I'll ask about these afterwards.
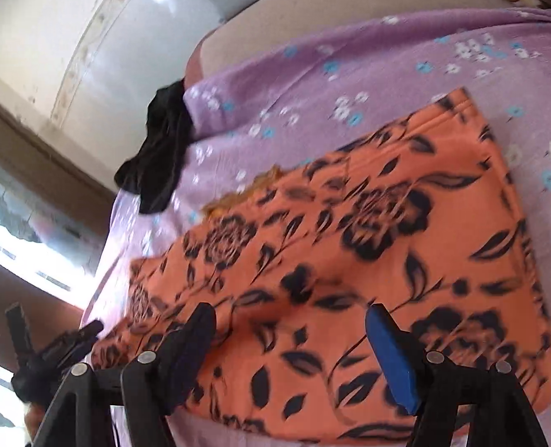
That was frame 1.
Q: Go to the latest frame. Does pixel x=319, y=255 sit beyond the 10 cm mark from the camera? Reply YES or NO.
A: YES
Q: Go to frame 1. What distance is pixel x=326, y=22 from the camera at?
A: 30.4 cm
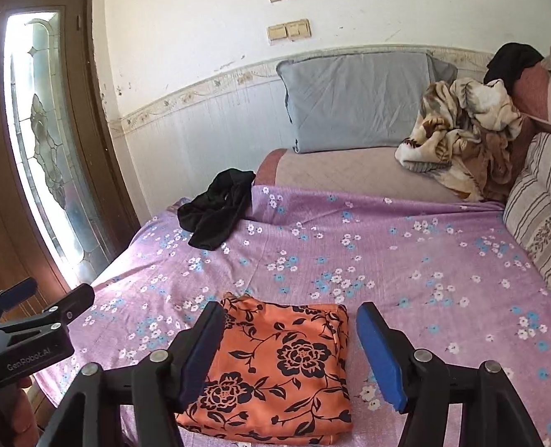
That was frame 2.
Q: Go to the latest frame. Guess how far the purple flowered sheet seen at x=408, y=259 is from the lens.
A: 54.7 cm
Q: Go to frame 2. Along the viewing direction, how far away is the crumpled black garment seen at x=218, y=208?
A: 88.5 cm
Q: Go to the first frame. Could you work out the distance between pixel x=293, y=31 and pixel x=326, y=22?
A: 5.8 cm
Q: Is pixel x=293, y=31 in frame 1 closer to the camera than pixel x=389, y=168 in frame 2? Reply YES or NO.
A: YES
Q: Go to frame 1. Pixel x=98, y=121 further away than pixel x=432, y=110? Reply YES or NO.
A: YES
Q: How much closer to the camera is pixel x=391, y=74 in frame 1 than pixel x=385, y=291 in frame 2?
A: 18.9 cm
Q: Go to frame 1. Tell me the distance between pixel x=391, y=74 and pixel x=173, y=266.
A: 39.8 cm
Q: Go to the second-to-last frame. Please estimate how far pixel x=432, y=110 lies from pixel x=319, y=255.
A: 16.4 cm
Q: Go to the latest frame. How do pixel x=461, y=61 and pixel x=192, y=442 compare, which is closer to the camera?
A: pixel x=192, y=442
